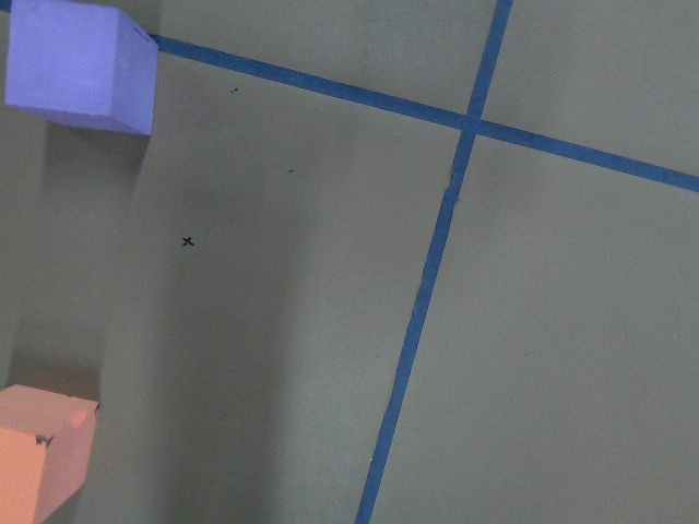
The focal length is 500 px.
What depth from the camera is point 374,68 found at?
33.8 centimetres

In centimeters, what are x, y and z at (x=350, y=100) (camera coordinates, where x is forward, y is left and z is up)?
(33.9, 0.1, 10.7)

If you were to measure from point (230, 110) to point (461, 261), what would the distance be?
18.7 centimetres

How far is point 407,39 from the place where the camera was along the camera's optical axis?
33.7cm

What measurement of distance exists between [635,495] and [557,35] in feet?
1.07

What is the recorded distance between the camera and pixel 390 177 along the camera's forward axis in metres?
0.34

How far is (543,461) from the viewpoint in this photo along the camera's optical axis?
0.36 metres

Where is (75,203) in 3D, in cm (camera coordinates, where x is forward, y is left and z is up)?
(34.3, 18.7, 3.9)

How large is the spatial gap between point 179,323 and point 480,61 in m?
0.27

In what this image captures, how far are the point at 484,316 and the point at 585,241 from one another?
0.282 ft

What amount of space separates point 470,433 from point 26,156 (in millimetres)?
360

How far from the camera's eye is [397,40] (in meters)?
0.34

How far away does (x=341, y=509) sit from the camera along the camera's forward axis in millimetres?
359

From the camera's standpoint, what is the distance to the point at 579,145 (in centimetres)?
34.3

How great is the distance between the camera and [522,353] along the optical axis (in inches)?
13.87

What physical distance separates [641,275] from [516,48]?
0.18 meters

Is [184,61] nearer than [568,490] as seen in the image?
Yes

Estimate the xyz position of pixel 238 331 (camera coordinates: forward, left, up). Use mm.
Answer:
(350, 78, -49)

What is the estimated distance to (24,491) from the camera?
0.29m
